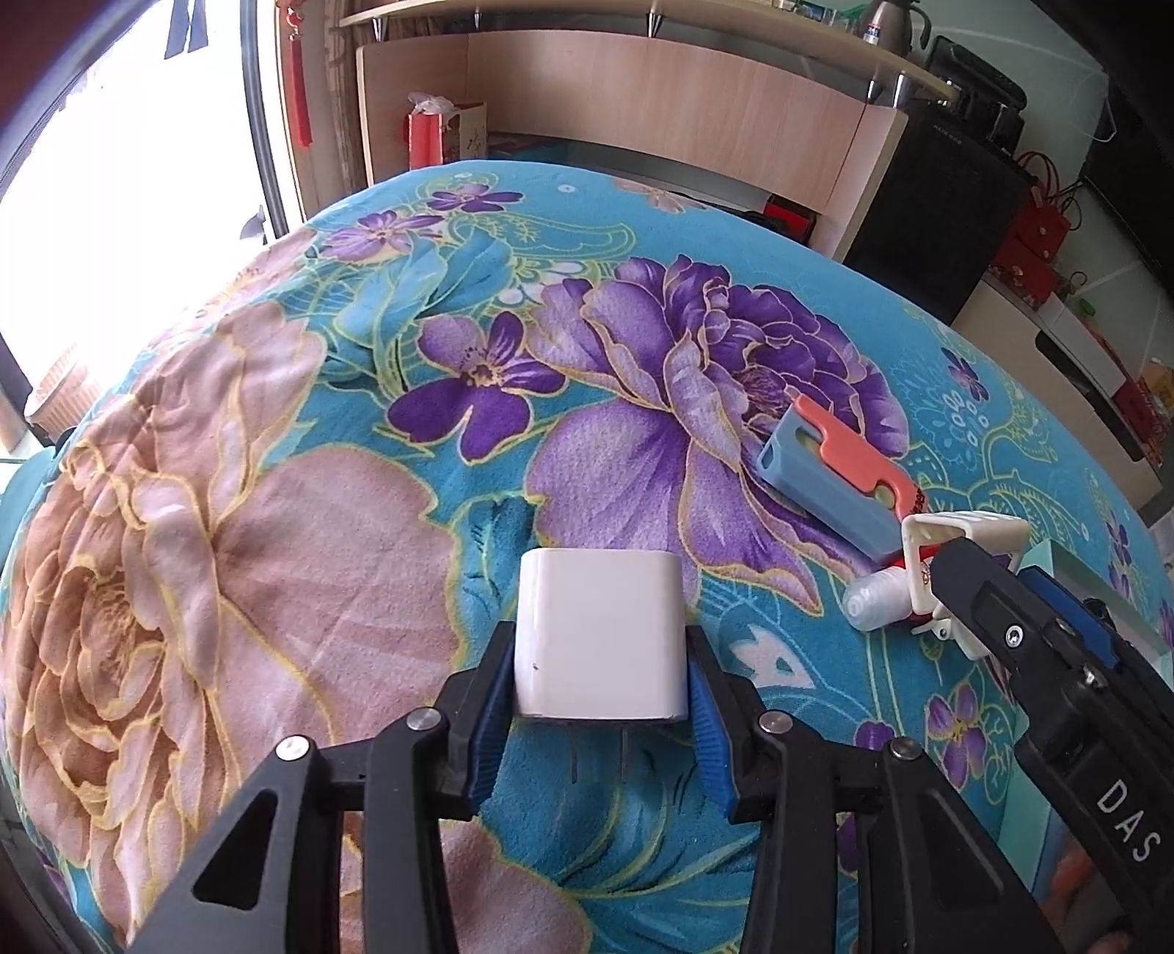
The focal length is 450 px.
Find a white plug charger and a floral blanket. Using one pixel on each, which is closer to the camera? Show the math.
White plug charger: pixel (601, 617), depth ≈ 10.4 cm
Floral blanket: pixel (483, 362), depth ≈ 16.8 cm
Comparison: 10.4 < 16.8
Answer: white plug charger
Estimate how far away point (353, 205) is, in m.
0.242
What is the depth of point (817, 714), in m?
0.117
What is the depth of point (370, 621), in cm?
11.3
